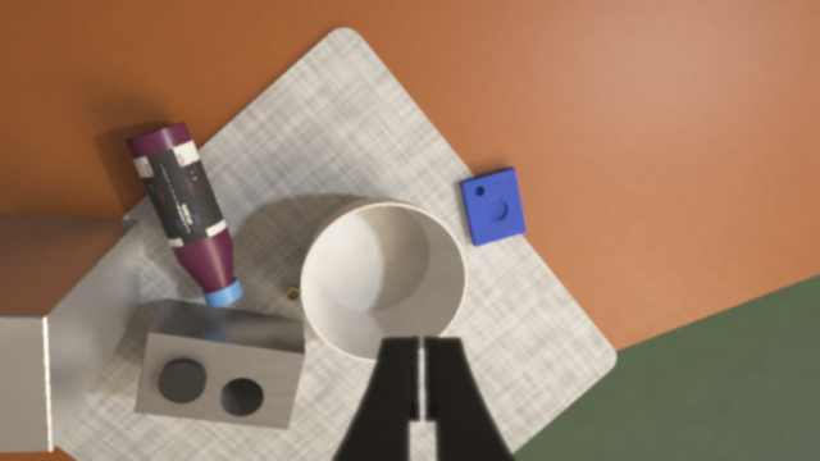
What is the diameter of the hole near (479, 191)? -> 1 cm.
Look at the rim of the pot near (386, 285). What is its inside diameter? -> 13 cm.
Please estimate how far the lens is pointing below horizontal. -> 71 deg.
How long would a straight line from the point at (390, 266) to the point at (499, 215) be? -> 11 cm.
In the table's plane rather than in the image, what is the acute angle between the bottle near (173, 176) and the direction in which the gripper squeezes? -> 75 deg.
